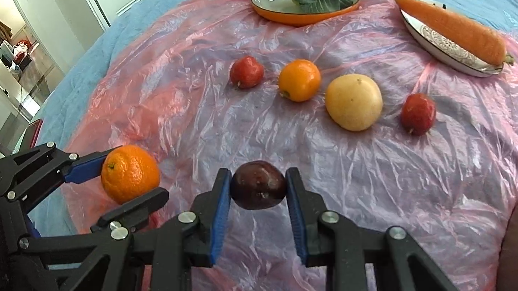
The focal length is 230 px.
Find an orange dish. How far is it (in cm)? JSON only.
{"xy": [303, 18], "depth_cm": 26.6}
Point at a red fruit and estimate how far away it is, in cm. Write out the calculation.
Pixel: (247, 72)
Edges: (230, 81), (262, 65)
Span in pixels = √((262 − 230)² + (81 − 65)²) = 36 px
Real span ≈ 3.6 cm
Depth = focal length × real span ÷ span in pixels = 230 × 3.6 ÷ 36 = 23.0 cm
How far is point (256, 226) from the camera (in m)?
0.15
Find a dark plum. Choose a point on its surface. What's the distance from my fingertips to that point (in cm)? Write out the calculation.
Where the fingertips would meet: at (259, 177), depth ≈ 12.9 cm
Dark plum: at (259, 185), depth ≈ 10.5 cm
Ahead = object depth − fingertip depth = 10.5 − 12.9 = -2.4 cm
Right of the fingertips ≈ 0.0 cm
Down from the fingertips ≈ -0.3 cm
Total distance = √(ahead² + right² + down²) = √((-2.4)² + 0.0² + (-0.3)²) = 2.4 cm
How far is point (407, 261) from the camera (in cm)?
4.9
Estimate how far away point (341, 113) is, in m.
0.18
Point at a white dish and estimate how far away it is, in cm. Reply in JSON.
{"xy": [445, 44], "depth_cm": 20.7}
